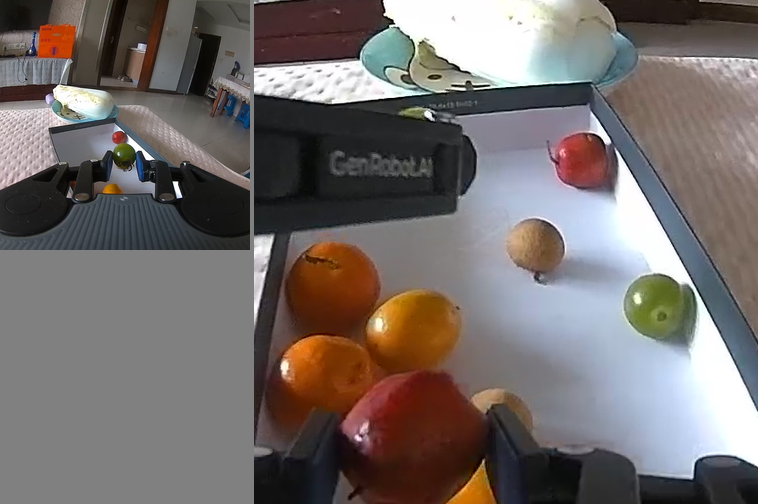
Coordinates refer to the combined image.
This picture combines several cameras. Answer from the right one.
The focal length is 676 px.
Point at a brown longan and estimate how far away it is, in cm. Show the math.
Position in the image: (536, 243)
Endpoints: (510, 226), (560, 265)
Apparent span = sqrt((560 - 510)**2 + (265 - 226)**2) = 63 px
Physical span ~ 2.9 cm
Depth = focal length * physical span / apparent span = 676 * 2.9 / 63 = 31.1 cm
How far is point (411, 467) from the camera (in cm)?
11.3
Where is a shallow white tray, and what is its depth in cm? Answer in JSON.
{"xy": [589, 391], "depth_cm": 25.6}
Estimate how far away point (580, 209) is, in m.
0.358
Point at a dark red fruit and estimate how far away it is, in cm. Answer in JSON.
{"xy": [412, 459], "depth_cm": 11.3}
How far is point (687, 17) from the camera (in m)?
2.034
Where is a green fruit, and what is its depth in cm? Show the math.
Position in the image: (657, 307)
Endpoints: (652, 338), (661, 275)
Apparent span = sqrt((661 - 652)**2 + (338 - 275)**2) = 64 px
Physical span ~ 2.6 cm
Depth = focal length * physical span / apparent span = 676 * 2.6 / 64 = 27.5 cm
